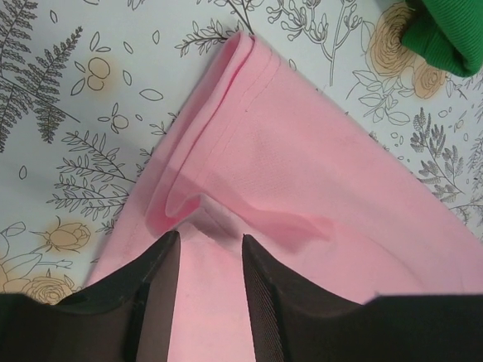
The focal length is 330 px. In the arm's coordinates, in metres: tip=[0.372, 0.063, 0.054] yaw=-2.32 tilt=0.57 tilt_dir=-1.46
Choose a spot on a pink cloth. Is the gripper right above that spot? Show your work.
Pink cloth: at (261, 157)
Where the gripper would land: (191, 218)
Gap right in the picture ≈ 0.043 m
Gap up in the picture ≈ 0.026 m
Picture right, in the arm's axes = (cos(yaw), sin(yaw)) = (cos(-2.32), sin(-2.32)) = (-0.681, -0.732)
Picture up, in the arm's axes = (-sin(yaw), cos(yaw)) = (0.732, -0.681)
Move = gap right × picture right + gap up × picture up = 0.043 × (-0.681, -0.732) + 0.026 × (0.732, -0.681) = (-0.010, -0.049) m
Goal = tip + move = (0.372, 0.063) + (-0.010, -0.049) = (0.362, 0.014) m
Distance to move = √((-0.010)² + (-0.049)²) = 0.050 m
Lined up (within 0.02 m)? 0.050 ≥ 0.02, so no
